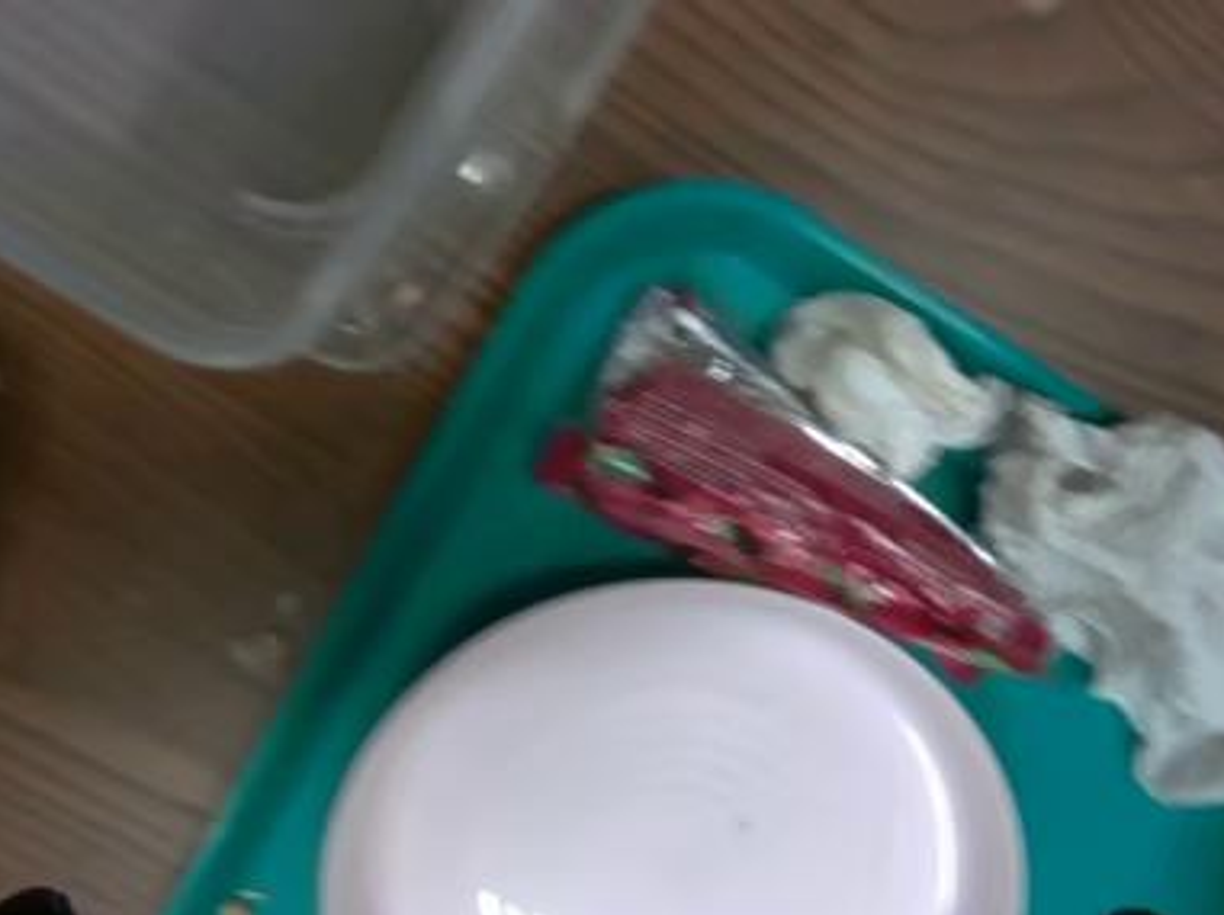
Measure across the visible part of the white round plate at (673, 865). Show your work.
Physical size ≈ 18.6 cm
Edge pixels: (322, 868), (1023, 868)
Apparent size = 1023 - 322 = 701 px
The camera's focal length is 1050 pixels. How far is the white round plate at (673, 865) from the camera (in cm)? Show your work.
Distance from the camera = focal length × physical size / apparent size = 1050 × 18.6 / 701 = 27.9 cm
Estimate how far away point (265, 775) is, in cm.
27.8
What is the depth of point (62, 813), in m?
0.295
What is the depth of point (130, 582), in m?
0.278
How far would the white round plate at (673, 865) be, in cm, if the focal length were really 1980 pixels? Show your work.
Distance from the camera = focal length × physical size / apparent size = 1980 × 18.6 / 701 = 52.5 cm
